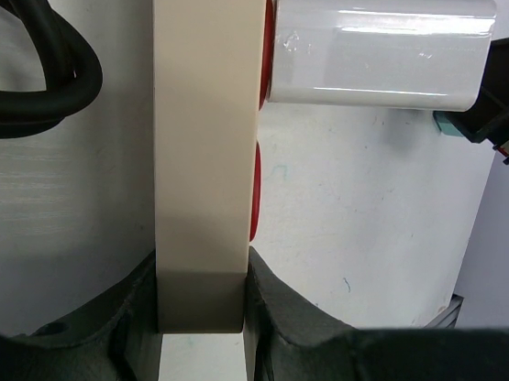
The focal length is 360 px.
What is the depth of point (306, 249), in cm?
23.1
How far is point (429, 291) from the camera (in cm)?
51.0
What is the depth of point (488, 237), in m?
0.631
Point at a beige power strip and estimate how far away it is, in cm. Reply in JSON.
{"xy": [207, 10], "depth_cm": 8.6}
